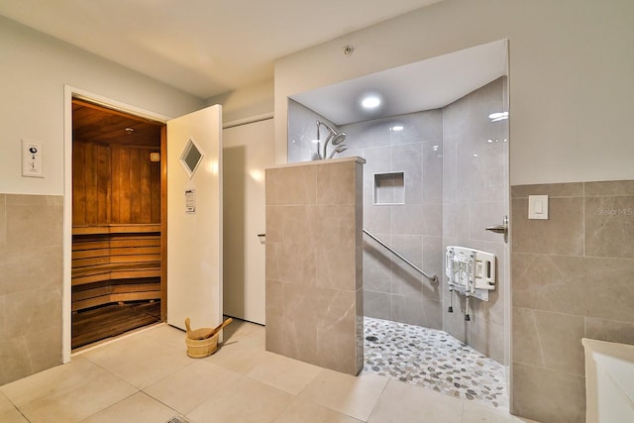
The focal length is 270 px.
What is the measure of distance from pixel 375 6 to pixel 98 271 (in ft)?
13.2

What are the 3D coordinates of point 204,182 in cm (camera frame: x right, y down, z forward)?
(-99, -25, 236)

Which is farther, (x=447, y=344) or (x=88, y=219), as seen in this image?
(x=88, y=219)

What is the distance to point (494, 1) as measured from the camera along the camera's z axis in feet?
4.87

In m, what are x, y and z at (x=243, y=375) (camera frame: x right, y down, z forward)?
(-0.49, 1.10, 1.79)

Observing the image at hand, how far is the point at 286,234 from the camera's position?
207 centimetres

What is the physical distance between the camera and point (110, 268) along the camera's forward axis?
11.2ft

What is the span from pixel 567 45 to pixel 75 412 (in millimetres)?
3194

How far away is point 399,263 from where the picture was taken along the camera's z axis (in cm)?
275

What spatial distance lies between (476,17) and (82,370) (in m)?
3.39

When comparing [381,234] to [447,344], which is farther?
[381,234]

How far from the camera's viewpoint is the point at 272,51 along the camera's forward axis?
2158mm

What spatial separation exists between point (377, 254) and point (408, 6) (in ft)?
6.91

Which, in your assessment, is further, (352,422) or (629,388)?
(352,422)

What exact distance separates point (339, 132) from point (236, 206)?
4.67 feet

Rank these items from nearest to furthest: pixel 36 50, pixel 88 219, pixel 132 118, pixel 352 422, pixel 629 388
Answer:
pixel 629 388, pixel 352 422, pixel 36 50, pixel 132 118, pixel 88 219

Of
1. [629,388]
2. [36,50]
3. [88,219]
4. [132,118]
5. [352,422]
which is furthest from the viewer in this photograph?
[88,219]

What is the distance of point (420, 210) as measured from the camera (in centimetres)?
264

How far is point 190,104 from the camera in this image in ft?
9.69

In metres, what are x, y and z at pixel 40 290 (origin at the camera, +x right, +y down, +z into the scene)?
(-1.93, 0.55, 1.86)

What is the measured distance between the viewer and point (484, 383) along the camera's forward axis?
171 cm

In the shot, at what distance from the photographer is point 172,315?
2617 mm

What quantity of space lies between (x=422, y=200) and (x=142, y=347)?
9.15 feet
